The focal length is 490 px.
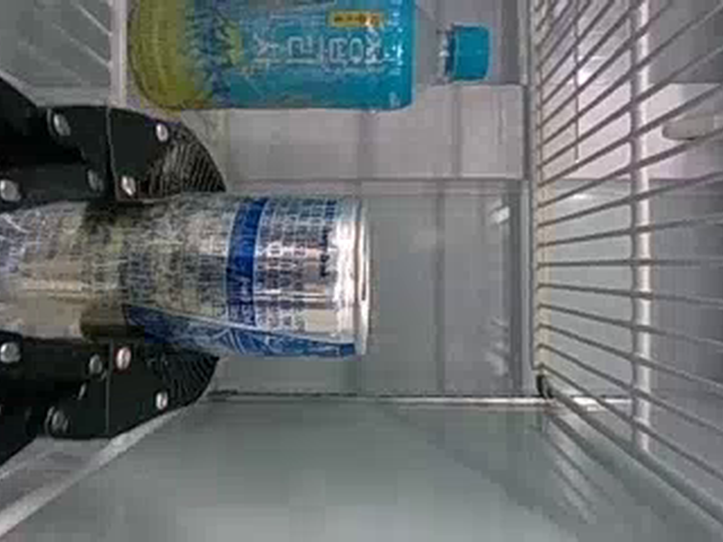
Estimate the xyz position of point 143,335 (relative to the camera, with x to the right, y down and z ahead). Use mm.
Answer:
(-68, 20, 155)

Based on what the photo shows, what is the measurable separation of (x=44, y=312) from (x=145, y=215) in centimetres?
4.3

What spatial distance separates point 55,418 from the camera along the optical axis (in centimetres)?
11.9

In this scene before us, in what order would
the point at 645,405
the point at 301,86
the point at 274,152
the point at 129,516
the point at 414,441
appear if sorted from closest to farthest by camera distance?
the point at 129,516, the point at 645,405, the point at 301,86, the point at 414,441, the point at 274,152

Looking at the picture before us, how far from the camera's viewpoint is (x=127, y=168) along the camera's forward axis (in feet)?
0.47

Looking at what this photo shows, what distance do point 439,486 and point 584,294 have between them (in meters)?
0.26

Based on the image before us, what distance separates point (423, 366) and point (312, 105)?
9.87 inches

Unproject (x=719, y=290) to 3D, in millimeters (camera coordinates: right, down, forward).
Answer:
(321, 17, 425)

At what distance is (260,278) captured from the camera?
0.492 feet

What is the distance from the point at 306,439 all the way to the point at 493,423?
136 millimetres

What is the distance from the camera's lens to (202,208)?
0.16m

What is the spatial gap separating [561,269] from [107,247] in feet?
1.22

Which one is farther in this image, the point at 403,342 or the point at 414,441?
the point at 403,342

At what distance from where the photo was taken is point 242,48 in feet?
0.89

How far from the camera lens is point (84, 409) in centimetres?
12.6

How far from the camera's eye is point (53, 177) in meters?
0.12

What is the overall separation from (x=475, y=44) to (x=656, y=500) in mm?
258

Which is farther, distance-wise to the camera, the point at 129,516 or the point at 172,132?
the point at 129,516

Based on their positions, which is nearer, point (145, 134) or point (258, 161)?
point (145, 134)

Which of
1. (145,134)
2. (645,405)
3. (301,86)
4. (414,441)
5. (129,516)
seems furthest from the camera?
(414,441)

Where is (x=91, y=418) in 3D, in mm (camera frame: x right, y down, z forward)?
(-70, 38, 128)

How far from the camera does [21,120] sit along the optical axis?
0.11m

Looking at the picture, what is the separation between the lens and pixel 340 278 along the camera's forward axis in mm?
148
